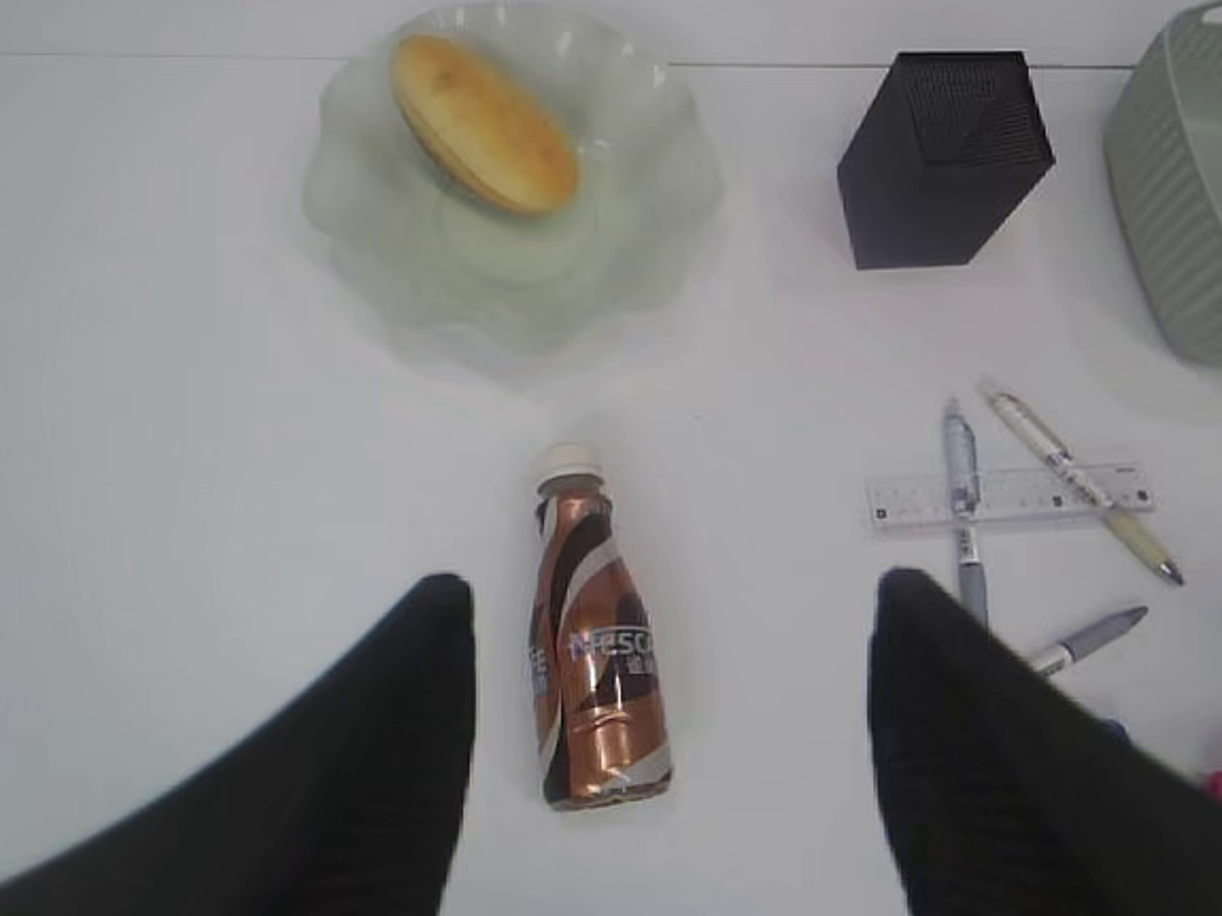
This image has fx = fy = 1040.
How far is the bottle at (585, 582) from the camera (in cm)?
47.2
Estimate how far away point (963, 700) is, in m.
0.090
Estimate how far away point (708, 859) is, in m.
0.487
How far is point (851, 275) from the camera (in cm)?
62.4
